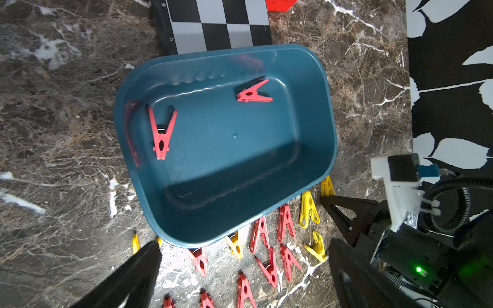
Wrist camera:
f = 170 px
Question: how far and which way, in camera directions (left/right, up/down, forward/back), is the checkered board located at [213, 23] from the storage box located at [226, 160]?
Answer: Left: 1.2 cm; up: 15.0 cm; back: 3.8 cm

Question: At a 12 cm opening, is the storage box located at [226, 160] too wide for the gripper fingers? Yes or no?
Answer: Yes

